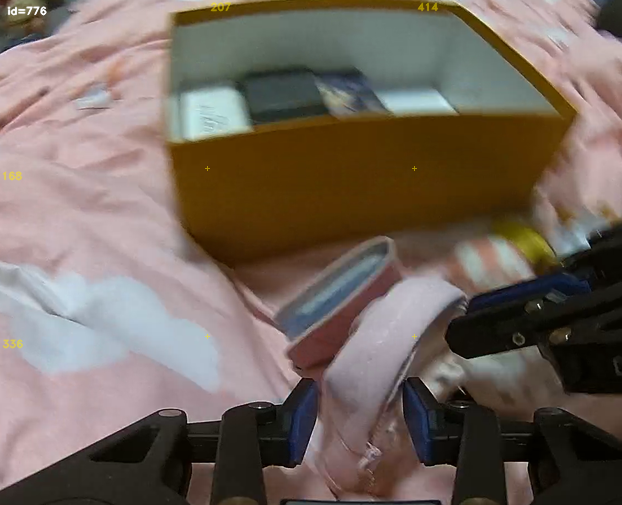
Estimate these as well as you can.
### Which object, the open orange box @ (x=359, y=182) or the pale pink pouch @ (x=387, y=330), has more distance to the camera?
The open orange box

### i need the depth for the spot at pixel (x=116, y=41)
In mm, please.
447 mm

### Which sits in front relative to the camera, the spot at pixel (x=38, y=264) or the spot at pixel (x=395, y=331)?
The spot at pixel (x=395, y=331)

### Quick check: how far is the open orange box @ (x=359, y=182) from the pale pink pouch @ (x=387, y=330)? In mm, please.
130 mm

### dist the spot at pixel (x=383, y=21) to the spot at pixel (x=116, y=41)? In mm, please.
339 mm

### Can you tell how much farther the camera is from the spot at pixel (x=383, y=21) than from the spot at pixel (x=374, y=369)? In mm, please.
233 mm

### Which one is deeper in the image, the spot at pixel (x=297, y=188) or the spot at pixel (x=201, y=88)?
The spot at pixel (x=201, y=88)

